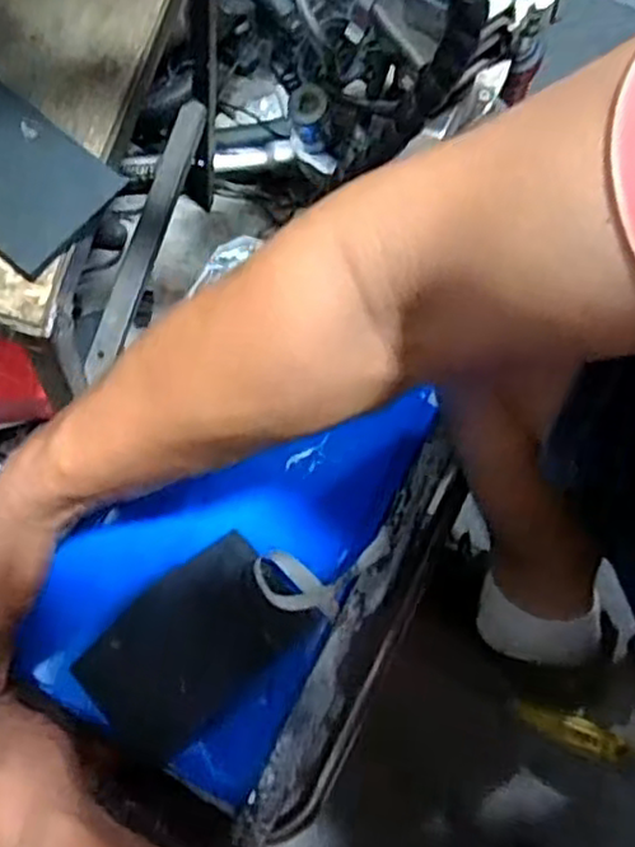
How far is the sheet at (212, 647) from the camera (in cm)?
47.9
